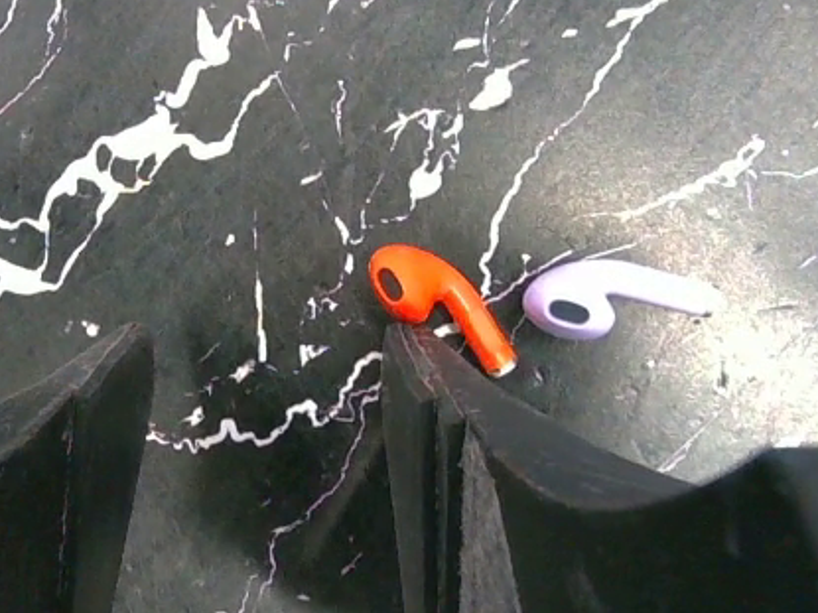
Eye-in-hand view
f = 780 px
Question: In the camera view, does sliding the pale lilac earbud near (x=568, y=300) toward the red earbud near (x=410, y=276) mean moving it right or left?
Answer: left

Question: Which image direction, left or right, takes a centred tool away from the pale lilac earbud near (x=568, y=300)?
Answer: left

